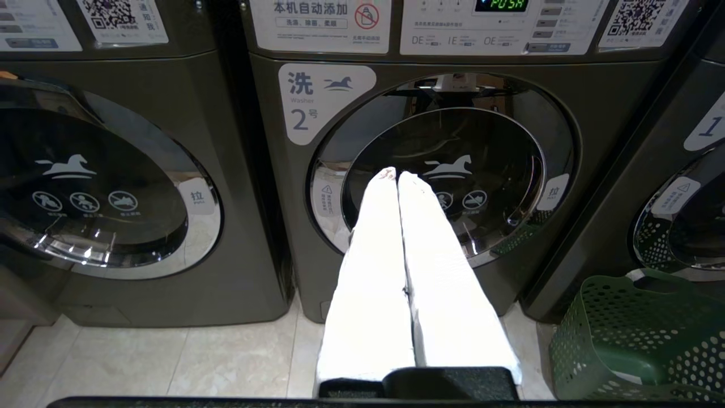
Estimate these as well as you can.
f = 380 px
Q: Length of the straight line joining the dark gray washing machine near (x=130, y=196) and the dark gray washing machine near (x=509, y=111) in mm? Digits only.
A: 744
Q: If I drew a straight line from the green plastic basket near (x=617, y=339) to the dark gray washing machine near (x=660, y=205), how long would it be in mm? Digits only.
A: 529
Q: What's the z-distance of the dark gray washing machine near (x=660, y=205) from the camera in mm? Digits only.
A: 777
